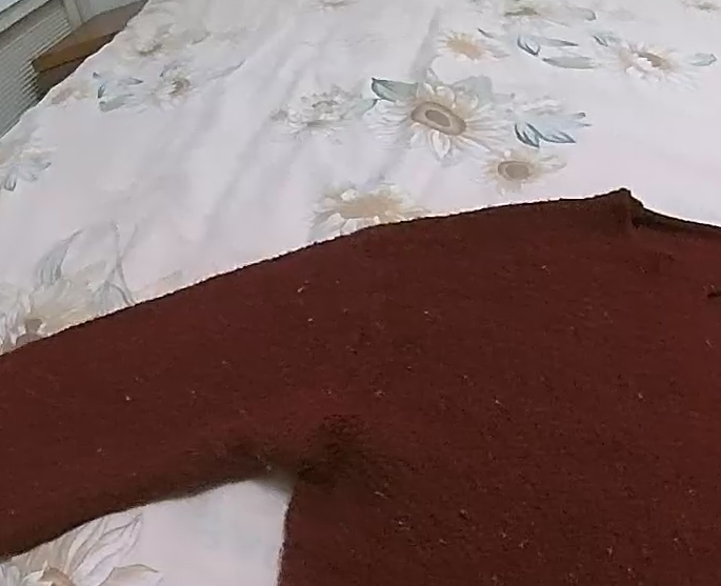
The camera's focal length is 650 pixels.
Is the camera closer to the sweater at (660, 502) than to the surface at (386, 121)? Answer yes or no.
yes
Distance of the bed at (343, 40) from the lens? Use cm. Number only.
77.1
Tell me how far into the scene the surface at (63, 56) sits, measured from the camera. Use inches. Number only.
63.9
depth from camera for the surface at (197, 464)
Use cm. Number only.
30.2
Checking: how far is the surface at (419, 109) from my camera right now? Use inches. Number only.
22.6
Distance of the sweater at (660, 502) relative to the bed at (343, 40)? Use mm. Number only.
681
